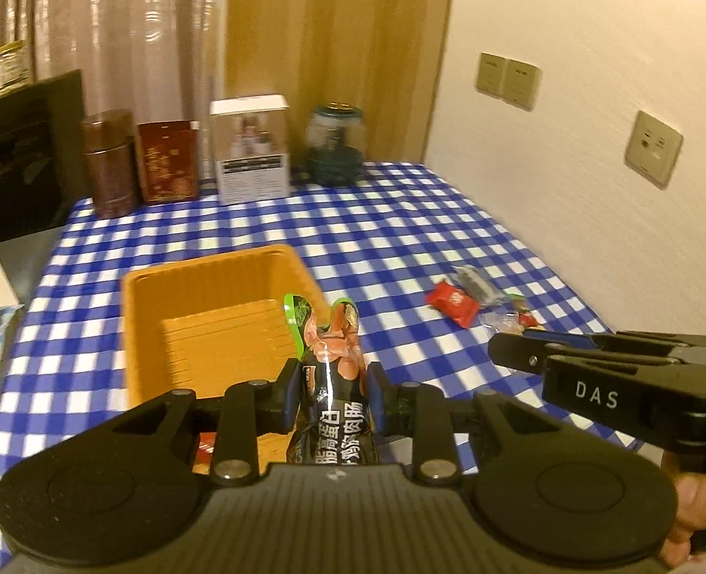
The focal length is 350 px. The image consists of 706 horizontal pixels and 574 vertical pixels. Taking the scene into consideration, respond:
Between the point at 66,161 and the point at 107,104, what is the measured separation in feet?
2.515

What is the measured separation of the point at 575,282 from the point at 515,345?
46.5 cm

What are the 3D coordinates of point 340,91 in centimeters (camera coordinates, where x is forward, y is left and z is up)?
(69.1, 2.3, 42.9)

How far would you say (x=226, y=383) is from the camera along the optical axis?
341 mm

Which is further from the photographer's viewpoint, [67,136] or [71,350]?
[67,136]

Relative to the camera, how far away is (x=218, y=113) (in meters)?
0.511

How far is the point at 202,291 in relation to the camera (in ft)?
1.310

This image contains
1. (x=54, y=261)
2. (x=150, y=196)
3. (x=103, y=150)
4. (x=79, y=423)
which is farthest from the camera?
(x=150, y=196)

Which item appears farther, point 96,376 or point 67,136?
point 67,136

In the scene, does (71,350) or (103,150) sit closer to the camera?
(71,350)

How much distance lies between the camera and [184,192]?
603mm

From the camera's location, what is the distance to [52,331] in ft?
1.086

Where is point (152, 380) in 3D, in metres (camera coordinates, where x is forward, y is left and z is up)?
(0.288, 0.189, -0.090)

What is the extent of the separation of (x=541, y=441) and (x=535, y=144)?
0.643m

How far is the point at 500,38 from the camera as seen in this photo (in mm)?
535

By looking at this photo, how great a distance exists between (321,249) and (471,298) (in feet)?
0.776

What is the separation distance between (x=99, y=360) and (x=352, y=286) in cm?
34.1

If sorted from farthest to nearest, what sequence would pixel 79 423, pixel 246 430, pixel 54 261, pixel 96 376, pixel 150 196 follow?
pixel 150 196
pixel 54 261
pixel 96 376
pixel 79 423
pixel 246 430

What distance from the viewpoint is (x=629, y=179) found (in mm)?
391

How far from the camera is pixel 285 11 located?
52.7cm

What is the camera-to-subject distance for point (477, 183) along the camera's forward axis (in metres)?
0.725

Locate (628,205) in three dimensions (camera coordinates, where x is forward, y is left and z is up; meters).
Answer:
(0.405, -0.423, 0.121)

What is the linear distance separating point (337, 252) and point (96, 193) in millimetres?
467
